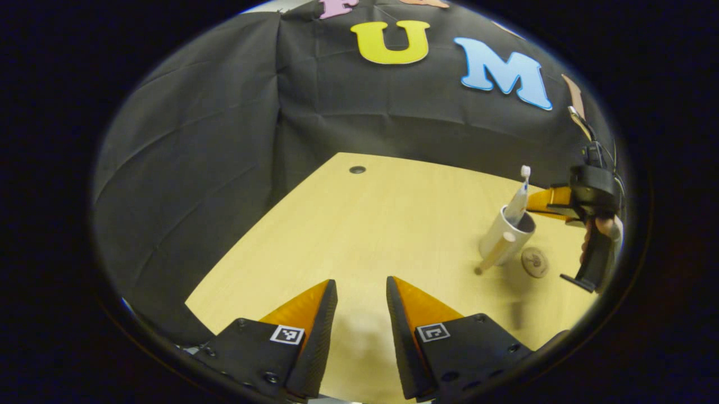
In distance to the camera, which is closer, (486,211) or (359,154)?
(486,211)

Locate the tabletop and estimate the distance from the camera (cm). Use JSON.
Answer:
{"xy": [365, 224], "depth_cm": 44.0}

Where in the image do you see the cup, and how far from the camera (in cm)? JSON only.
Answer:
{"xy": [498, 229], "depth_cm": 26.8}

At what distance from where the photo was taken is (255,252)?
1.162ft

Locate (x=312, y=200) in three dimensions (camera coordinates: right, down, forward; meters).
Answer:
(-0.143, -0.015, 0.531)

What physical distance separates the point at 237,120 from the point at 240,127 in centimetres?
4.1

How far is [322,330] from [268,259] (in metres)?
0.326

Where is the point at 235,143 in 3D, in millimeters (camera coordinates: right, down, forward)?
(-569, -319, 640)

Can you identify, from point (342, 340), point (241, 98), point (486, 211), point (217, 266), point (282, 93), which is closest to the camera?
point (342, 340)

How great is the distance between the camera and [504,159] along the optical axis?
564 millimetres

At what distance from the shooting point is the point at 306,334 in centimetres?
6.9

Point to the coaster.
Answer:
[535, 262]

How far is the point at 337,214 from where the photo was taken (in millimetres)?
475

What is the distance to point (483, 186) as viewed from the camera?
1.849 ft

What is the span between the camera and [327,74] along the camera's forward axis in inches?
25.53

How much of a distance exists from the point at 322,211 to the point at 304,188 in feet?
0.516

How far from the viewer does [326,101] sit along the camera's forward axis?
752 mm

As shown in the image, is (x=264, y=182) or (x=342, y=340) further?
(x=264, y=182)

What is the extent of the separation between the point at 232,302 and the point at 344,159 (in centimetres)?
74.3

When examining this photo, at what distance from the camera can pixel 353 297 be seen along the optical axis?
0.277m
